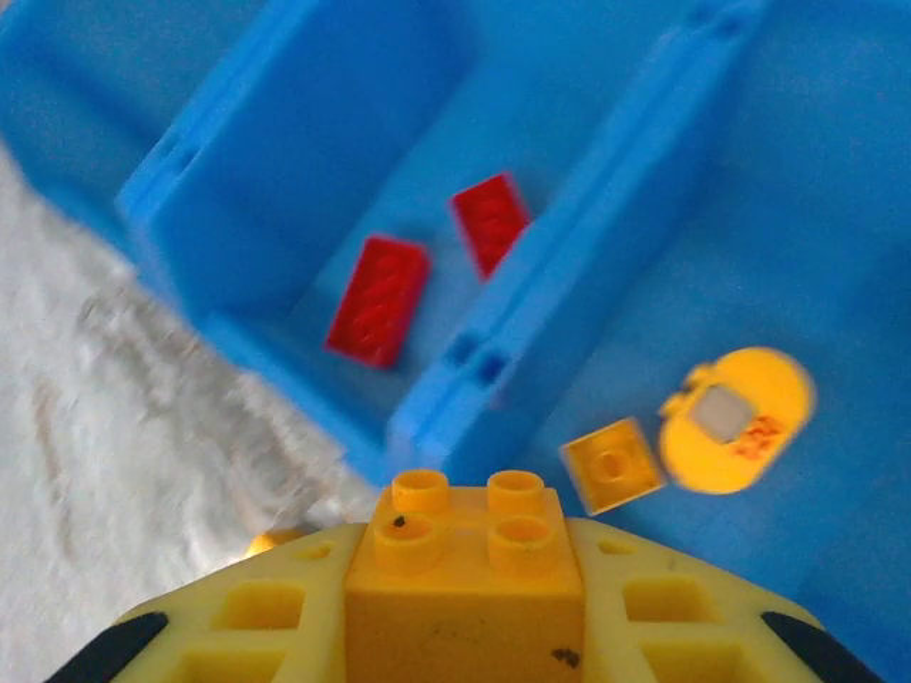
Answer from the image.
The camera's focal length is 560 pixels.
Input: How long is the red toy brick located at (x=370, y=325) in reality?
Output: 6.5 cm.
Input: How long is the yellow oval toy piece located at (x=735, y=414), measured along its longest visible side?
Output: 6.6 cm.
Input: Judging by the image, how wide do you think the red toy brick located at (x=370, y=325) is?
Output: 3.5 cm.
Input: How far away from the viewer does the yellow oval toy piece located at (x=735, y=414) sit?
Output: 21.9 cm.
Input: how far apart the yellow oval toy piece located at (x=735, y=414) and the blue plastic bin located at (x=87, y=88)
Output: 37.5 cm.
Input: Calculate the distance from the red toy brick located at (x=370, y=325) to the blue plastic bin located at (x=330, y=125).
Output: 9.8 cm.
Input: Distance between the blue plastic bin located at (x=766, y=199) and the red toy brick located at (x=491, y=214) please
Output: 13.3 cm.
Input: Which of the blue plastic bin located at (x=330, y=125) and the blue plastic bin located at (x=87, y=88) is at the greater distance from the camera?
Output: The blue plastic bin located at (x=87, y=88).
